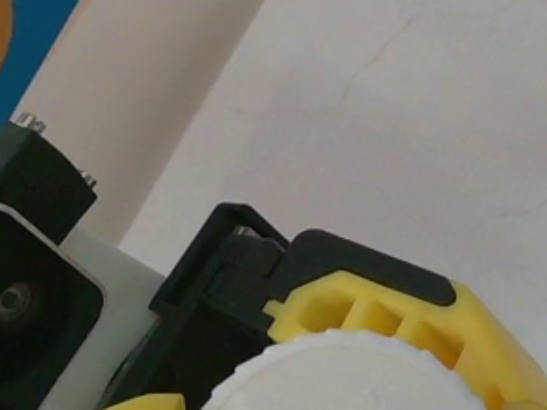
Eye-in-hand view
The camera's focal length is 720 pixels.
Prompt: Which lies at the greater depth: pixel (0,273) or pixel (466,42)?
Response: Pixel (466,42).

Prompt: Give me the depth of pixel (282,185). (in centimeters) Roughly is fine. Don't use digits.
Response: Fifty-eight centimetres.

Prompt: Please report the distance between the lens and pixel (546,354). (in centimeters) Roughly is fine. Don't use digits.
Response: Thirty-seven centimetres.

Prompt: Estimate the true distance between pixel (466,42) and pixel (546,354). (in centimeters) Roughly is fine. Don't use digits.
Response: Twenty-three centimetres.

Prompt: Quick check: how far is pixel (328,352) from pixel (282,185), in centimeters? Roughly is fine. Don't use digits.
Response: Forty-nine centimetres.

Prompt: What's the camera depth reading for pixel (467,97), in centimeters? Roughly is fine. Don't use digits.
Response: Forty-seven centimetres.

Prompt: is pixel (328,352) closer than 20 centimetres to the camera
Response: Yep.

Prompt: How far off is pixel (467,97) from pixel (69,155), in centimeters? Roughly is fine. Don't use digits.
Response: Forty-two centimetres.

